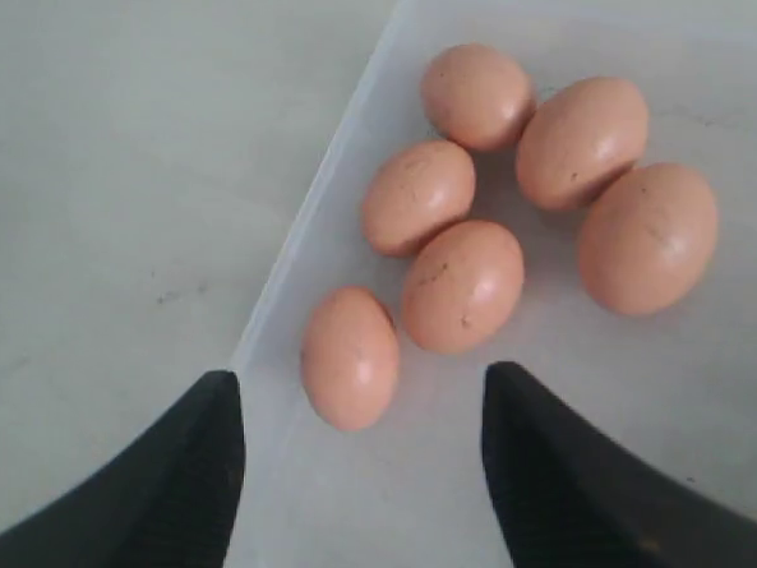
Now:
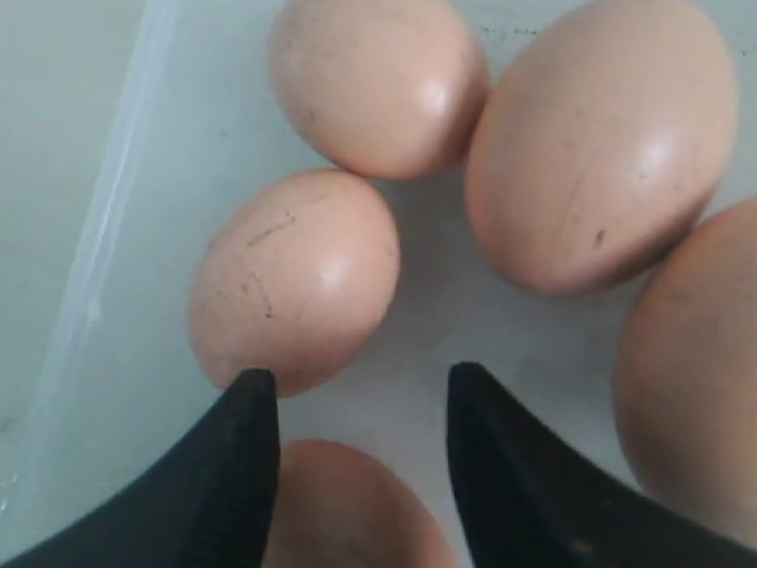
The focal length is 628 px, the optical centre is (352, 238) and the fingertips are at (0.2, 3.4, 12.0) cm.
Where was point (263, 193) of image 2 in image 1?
[412, 146]
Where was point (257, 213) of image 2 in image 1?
[410, 154]
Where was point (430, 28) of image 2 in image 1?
[512, 77]
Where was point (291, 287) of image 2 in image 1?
[424, 189]
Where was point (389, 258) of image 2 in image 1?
[472, 185]
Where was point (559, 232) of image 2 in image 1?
[555, 173]
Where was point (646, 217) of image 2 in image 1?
[597, 170]
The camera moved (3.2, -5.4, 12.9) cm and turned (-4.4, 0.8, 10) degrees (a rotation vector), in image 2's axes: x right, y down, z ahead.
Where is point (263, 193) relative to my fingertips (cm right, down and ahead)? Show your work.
Same point in image 1: (412, 146)
Lens distortion: small
With the camera's turn undone = (412, 146) rotated by (4.4, -0.8, -10) degrees = (383, 88)
Shift in x = 383 − 263 = 120 px
Pixels from centre = 383 − 352 = 31 px
Depth = (focal length × move right − pixels from centre × move ahead) ÷ shift = (628 × 3.2 − 31 × 12.9) ÷ 120 = (2009.6 − 399.9) ÷ 120 = 1609.7 ÷ 120 = 13.4 cm
Right of the camera = (x − centre x) × depth ÷ focal length = (263 − 352) × 13.4 ÷ 628 = -1.9 cm
Down from the camera = (y − centre y) × depth ÷ focal length = (193 − 238) × 13.4 ÷ 628 = -1.0 cm
From the fingertips = (right, down, depth) − fingertips = (-1.9, -1.0, 13.4) − (0.2, 3.4, 12.0) = (-2.1, -4.4, 1.4) cm
If I closed now, would that point be between the fingertips? no
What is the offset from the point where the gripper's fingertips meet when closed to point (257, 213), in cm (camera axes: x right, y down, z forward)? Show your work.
Same point in image 1: (410, 154)
Lens distortion: small
With the camera's turn undone = (410, 154) rotated by (4.4, -0.8, -10) degrees = (382, 96)
Shift in x = 382 − 257 = 125 px
Pixels from centre = 382 − 352 = 30 px
Depth = (focal length × move right − pixels from centre × move ahead) ÷ shift = (628 × 3.2 − 30 × 12.9) ÷ 125 = (2009.6 − 387) ÷ 125 = 1622.6 ÷ 125 = 13.0 cm
Right of the camera = (x − centre x) × depth ÷ focal length = (257 − 352) × 13.0 ÷ 628 = -2.0 cm
Down from the camera = (y − centre y) × depth ÷ focal length = (213 − 238) × 13.0 ÷ 628 = -0.5 cm
From the fingertips = (right, down, depth) − fingertips = (-2.0, -0.5, 13.0) − (0.2, 3.4, 12.0) = (-2.2, -3.9, 1.0) cm
If I closed now, would that point be between the fingertips? no
